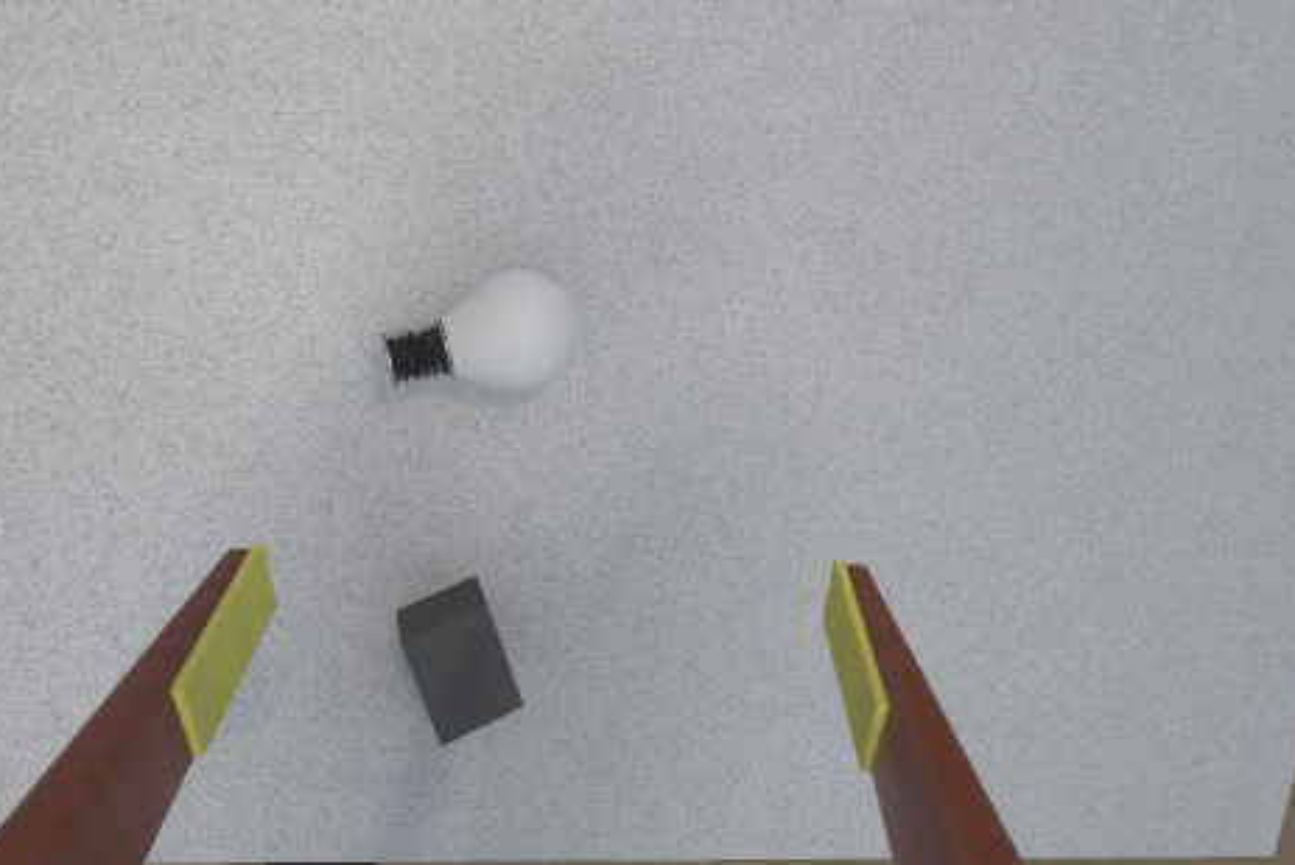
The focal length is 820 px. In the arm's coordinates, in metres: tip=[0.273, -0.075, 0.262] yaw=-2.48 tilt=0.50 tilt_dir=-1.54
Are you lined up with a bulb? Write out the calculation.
Bulb: pixel (493, 337)
Where the gripper would land: (428, 364)
Error right in the picture ≈ 0.025 m
Error up in the picture ≈ 0.014 m
Picture right, in the arm's axes = (cos(yaw), sin(yaw)) = (cos(-2.48), sin(-2.48)) = (-0.789, -0.614)
Picture up, in the arm's axes = (-sin(yaw), cos(yaw)) = (0.614, -0.789)
Move = error right * picture right + error up * picture up = 0.025 * (-0.789, -0.614) + 0.014 * (0.614, -0.789) = (-0.011, -0.026) m
Goal = tip + move = (0.273, -0.075) + (-0.011, -0.026) = (0.262, -0.101) m
Length of the move = sqrt((-0.011)^2 + (-0.026)^2) = 0.028 m
Lined up (within 0.02 m)? 0.028 >= 0.02, so no
